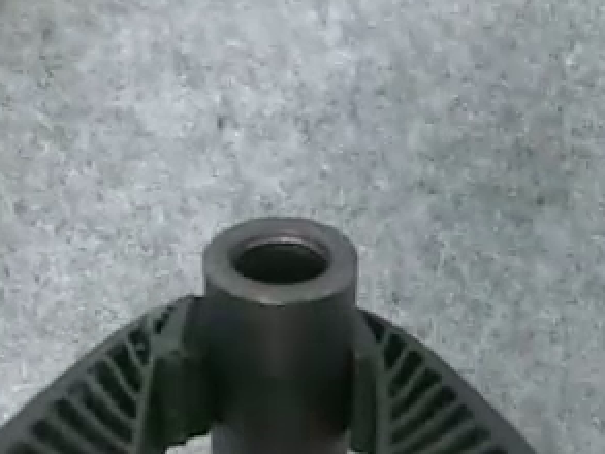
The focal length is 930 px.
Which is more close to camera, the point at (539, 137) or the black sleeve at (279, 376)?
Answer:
the black sleeve at (279, 376)
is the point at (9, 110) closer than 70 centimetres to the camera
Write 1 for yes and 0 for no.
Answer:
1
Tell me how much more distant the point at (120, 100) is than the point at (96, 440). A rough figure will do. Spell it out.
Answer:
twenty-one centimetres
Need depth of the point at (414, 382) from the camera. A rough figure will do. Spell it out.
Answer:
twelve centimetres
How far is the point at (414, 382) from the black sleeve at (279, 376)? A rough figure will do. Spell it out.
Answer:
two centimetres
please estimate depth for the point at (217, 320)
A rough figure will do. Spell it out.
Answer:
twelve centimetres
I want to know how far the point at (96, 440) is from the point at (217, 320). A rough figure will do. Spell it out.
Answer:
two centimetres
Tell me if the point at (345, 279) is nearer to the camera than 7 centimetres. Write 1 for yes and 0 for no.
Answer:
0
